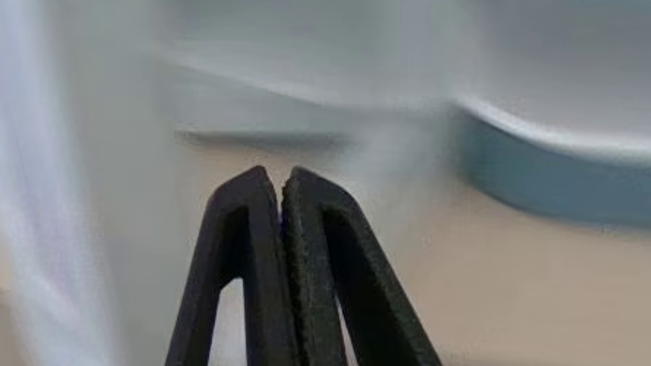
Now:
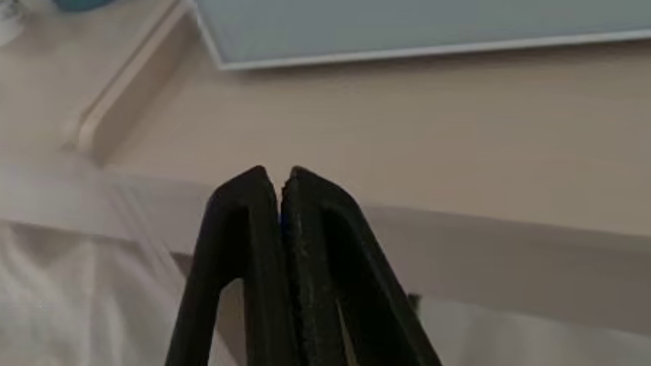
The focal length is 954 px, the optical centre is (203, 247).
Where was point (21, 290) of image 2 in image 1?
out of view
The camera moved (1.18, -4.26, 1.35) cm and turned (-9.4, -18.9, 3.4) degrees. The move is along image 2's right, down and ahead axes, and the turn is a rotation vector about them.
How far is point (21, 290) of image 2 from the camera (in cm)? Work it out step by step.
Match in image 1: out of view, so can't triangulate
Depth ≈ 124.0 cm
